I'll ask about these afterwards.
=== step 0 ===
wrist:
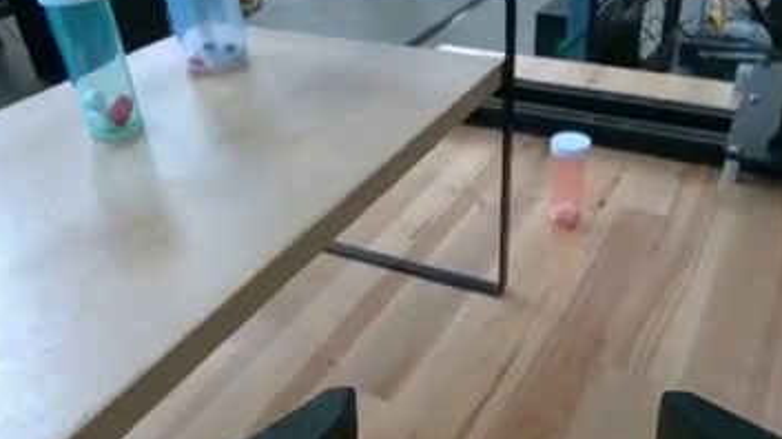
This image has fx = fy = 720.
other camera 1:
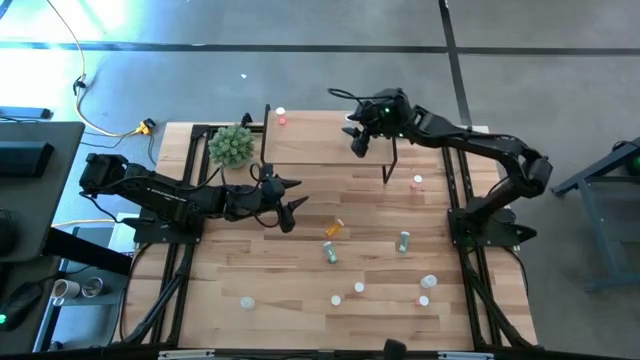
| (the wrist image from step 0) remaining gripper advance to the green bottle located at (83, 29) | 201 millimeters |
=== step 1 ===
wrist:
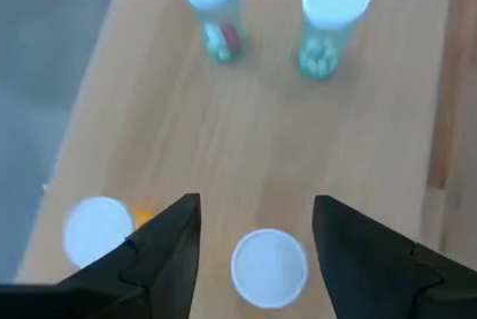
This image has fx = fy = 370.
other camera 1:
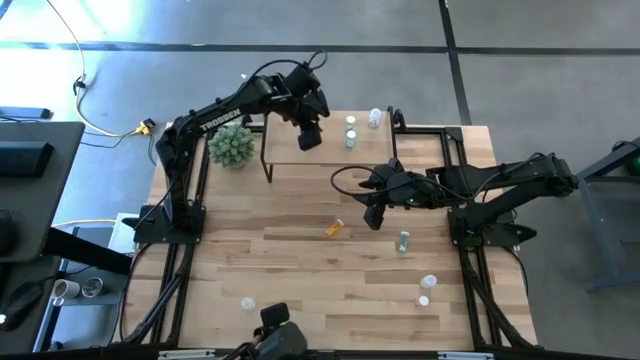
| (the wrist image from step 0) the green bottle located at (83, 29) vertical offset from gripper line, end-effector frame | Up by 60 millimeters |
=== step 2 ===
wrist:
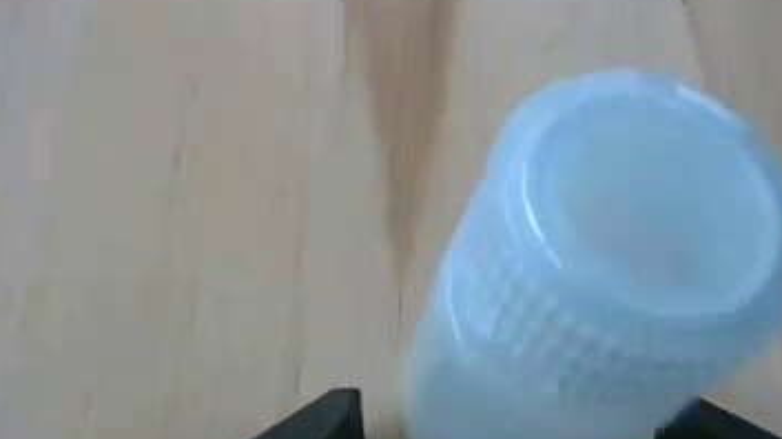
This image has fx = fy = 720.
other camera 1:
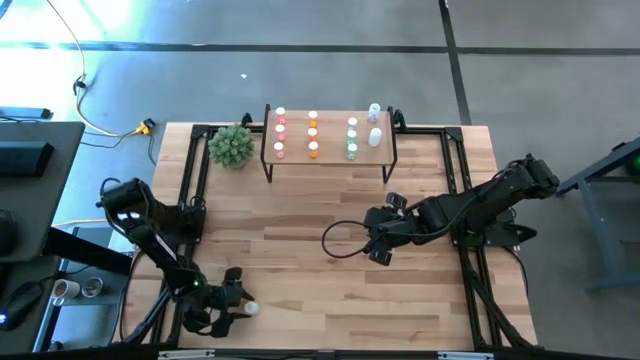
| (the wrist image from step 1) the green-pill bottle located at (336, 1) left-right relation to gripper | Right |
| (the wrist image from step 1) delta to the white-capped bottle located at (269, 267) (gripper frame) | Right by 3 millimeters, down by 26 millimeters and forward by 9 millimeters |
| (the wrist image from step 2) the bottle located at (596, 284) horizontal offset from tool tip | Right by 2 millimeters |
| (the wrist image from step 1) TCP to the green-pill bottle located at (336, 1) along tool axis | 63 millimeters |
